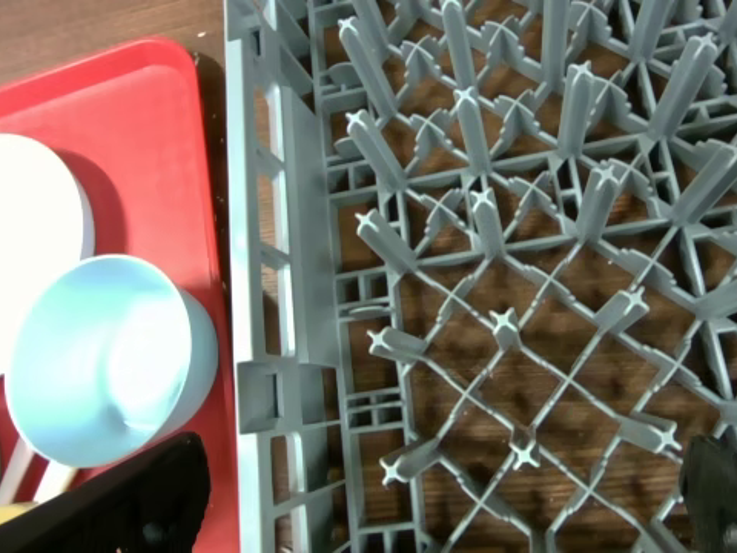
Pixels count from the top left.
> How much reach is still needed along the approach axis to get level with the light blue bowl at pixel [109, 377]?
0.189 metres
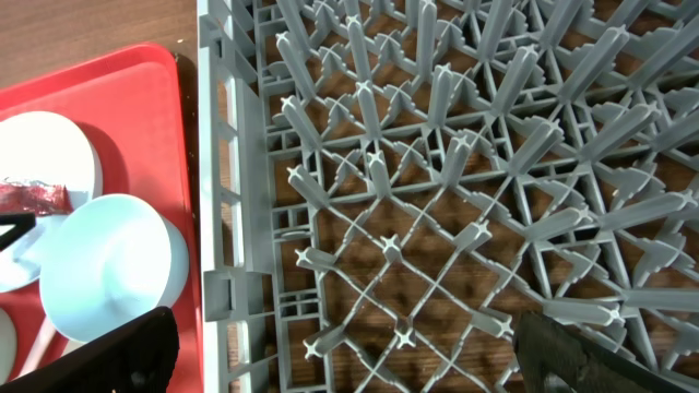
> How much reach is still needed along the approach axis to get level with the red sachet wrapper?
0.236 metres
